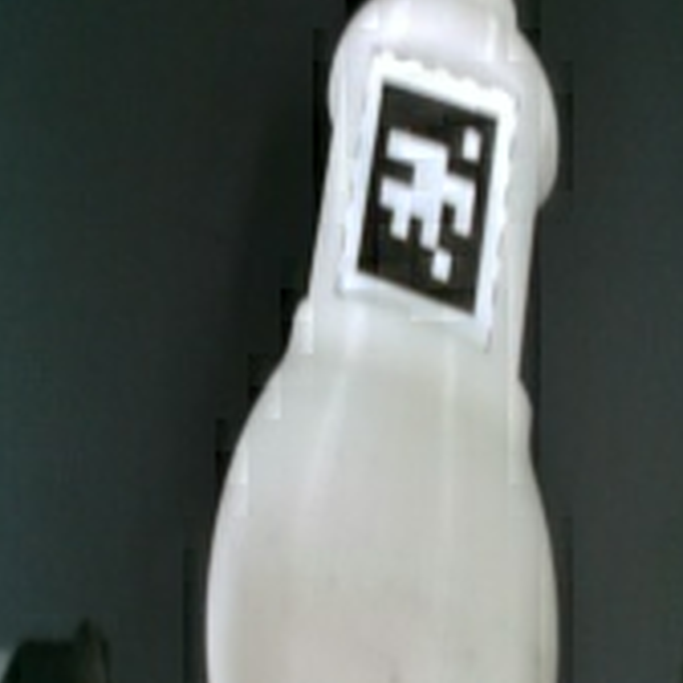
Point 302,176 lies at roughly 0.151 m from the camera.
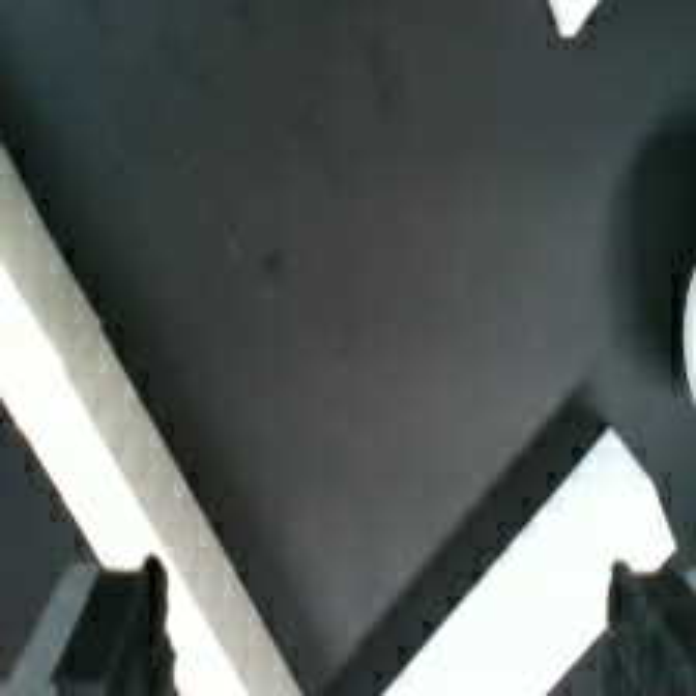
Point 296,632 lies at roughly 0.225 m from the camera.
